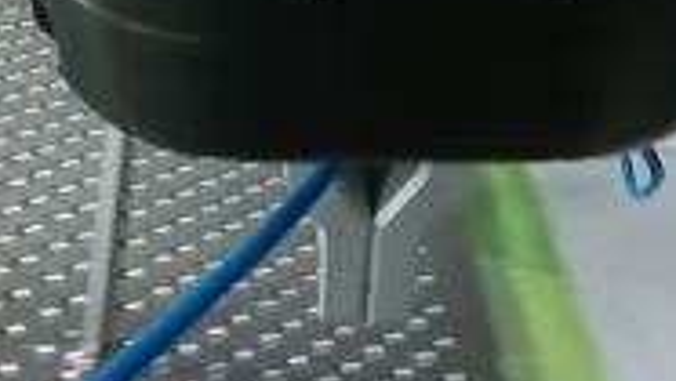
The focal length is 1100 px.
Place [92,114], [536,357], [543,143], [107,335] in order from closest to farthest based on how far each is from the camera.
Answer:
[543,143], [107,335], [536,357], [92,114]

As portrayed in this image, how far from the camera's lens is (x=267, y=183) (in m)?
0.493

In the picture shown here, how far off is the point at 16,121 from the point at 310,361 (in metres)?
0.187

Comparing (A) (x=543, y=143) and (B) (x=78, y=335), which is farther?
(B) (x=78, y=335)

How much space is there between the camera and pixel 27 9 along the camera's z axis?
58.4 cm

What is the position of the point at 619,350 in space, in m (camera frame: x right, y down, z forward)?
(0.113, 0.065, 0.450)

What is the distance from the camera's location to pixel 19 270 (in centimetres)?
40.1

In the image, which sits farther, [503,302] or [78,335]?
[503,302]

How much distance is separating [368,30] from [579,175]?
1.661 ft

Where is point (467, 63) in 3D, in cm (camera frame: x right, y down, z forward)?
(1.0, -1.0, 8.5)

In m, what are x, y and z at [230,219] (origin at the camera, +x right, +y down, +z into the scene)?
(-0.045, 0.012, 0.461)

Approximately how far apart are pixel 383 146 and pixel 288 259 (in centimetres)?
36.0

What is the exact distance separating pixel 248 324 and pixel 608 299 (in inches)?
6.62

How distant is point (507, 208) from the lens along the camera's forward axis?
523 millimetres

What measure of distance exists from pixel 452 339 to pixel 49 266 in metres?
0.156

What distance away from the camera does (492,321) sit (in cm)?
44.5

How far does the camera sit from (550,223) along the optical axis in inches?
20.61

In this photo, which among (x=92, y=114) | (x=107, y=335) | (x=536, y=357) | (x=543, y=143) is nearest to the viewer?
(x=543, y=143)

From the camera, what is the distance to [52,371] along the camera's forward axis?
0.360 meters

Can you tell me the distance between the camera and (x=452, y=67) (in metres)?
0.085

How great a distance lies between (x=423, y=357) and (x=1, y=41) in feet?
0.901

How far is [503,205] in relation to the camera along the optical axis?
526mm

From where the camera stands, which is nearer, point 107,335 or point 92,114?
point 107,335
